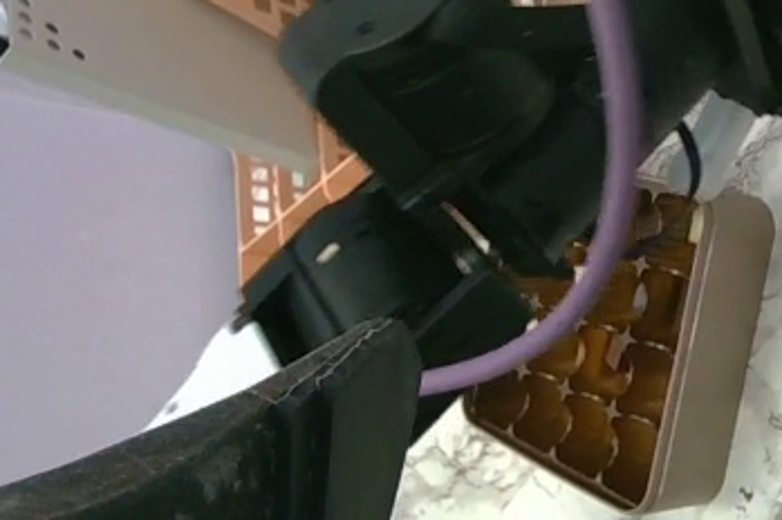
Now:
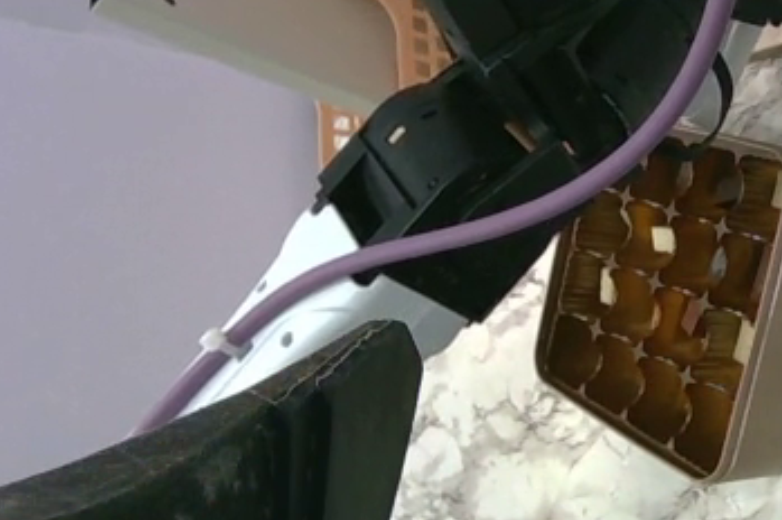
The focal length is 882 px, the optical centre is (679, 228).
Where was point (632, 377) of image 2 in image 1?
[560, 415]
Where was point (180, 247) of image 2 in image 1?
[89, 306]
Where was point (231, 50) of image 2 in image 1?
[144, 103]
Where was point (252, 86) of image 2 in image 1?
[164, 139]
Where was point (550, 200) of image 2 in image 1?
moved
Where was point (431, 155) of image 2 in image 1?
moved
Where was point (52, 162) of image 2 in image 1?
out of view
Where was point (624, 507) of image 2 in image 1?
out of view
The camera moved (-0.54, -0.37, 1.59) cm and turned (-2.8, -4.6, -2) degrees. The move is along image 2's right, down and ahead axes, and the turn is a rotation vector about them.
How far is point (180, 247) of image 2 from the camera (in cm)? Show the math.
Same point in image 1: (89, 306)
Lens distortion: too large to triangulate
Depth by eye ~ 91.9 cm
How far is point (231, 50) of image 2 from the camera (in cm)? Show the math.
Same point in image 1: (144, 103)
Lens distortion: small
Corrected for the turn = (144, 103) rotated by (2.8, 4.6, 2) degrees = (238, 48)
Disparity in x = 238 - 231 = 7 px, too small to triangulate
Depth by eye ~ 58.9 cm
